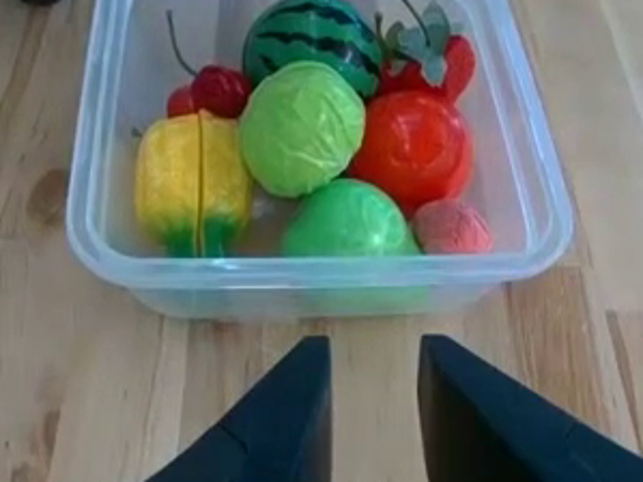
1. Plotting raw top-origin pixel (x, y) centers on a standard y-up chart, which point sits nearer the chart's top, the striped melon or the green fruit near (302,115)?
the green fruit
2. For a person standing where the camera is and facing the same way, which hand, left or right, is farther from the yellow pepper near (192,186)?
right
3. To help a person at the camera spot the red tomato near (413,160), should I tell them it's left or right of the yellow pepper near (192,186)?
right
4. Suppose the robot spins its wrist half a turn around the camera's viewing axis. Would the green fruit near (302,115) then appear right or left of the red tomato near (413,160)?
right
